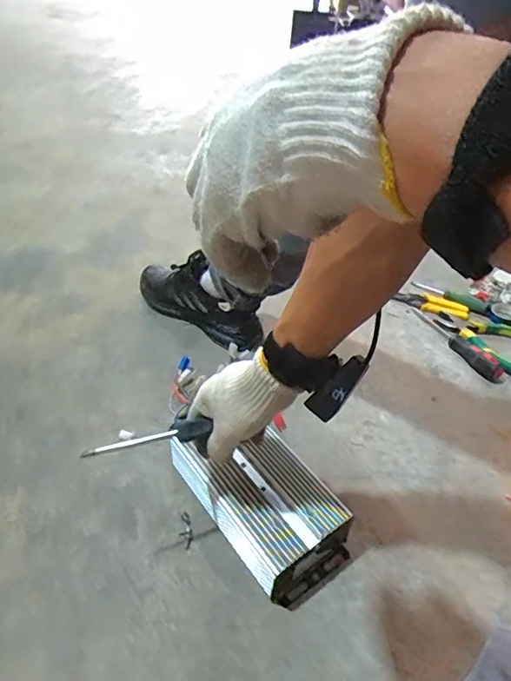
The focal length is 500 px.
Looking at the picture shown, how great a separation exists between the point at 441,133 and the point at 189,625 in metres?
0.563

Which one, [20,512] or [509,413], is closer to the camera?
[20,512]

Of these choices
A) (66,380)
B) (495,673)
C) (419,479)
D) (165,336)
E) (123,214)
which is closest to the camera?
(495,673)

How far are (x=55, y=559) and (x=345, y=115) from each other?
59.8 centimetres

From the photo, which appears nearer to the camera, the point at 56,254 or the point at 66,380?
the point at 66,380

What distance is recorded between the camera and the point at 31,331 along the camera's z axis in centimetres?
84.6

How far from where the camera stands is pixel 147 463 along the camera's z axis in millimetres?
677

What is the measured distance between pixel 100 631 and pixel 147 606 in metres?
0.053

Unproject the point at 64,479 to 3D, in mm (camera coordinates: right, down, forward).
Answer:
(-257, 187, 667)

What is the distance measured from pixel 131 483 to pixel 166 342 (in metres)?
0.300

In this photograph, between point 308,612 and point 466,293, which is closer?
point 308,612

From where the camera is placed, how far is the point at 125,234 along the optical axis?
1.147 m

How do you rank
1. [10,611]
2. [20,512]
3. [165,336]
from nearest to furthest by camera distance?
[10,611] < [20,512] < [165,336]

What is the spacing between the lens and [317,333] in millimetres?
437

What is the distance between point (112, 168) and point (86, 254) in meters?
0.495

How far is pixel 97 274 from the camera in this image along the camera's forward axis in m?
1.018

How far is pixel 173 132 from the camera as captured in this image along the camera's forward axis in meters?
1.656

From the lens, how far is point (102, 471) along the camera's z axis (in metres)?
0.671

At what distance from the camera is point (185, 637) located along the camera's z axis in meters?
0.536

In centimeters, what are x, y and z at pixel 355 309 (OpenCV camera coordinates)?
(8.6, -2.7, 42.8)

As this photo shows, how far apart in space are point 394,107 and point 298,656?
553 millimetres

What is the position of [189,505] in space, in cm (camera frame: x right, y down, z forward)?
(-8.6, 21.4, 64.0)

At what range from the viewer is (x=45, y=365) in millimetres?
806
